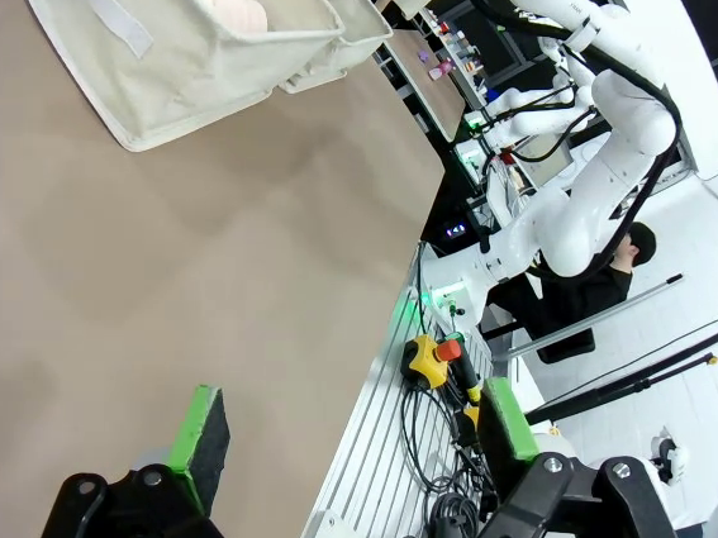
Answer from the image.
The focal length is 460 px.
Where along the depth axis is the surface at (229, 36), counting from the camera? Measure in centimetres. Depth: 27.5 centimetres.
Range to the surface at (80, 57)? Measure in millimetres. I'd estimate 299 millimetres.
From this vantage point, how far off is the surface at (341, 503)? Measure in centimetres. Depth: 56.2 centimetres.
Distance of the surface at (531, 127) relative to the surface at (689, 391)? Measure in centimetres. Close to 179.3 centimetres.
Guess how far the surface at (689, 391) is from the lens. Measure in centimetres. Looks like 212.0 centimetres.
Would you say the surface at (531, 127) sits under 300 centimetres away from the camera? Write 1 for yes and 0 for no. 1
